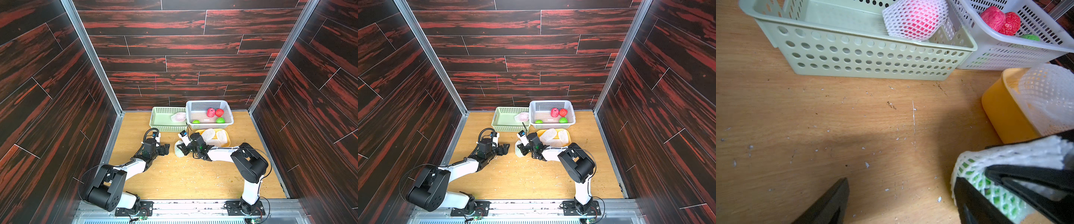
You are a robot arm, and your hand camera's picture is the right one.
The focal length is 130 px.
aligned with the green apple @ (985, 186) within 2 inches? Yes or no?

No.

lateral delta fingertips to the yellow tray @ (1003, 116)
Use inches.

It's 7.3 inches right.

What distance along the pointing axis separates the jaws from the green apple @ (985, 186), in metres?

Roughly 0.029 metres.

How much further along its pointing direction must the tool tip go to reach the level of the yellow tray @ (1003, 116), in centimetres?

13.8 centimetres more.

